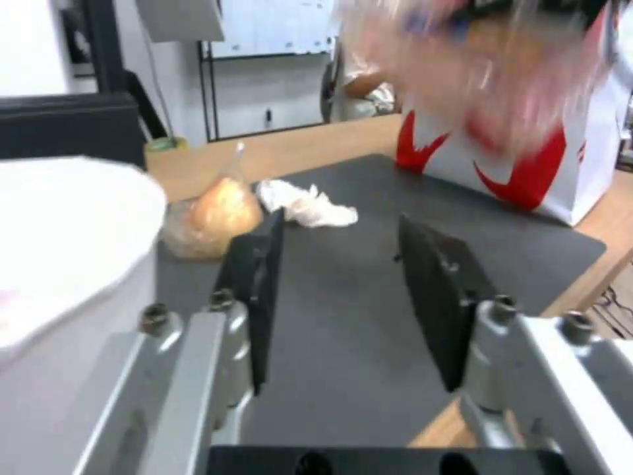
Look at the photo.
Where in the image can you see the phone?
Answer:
This photo doesn't show any phone.
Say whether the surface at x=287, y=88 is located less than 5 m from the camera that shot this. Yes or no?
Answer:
yes
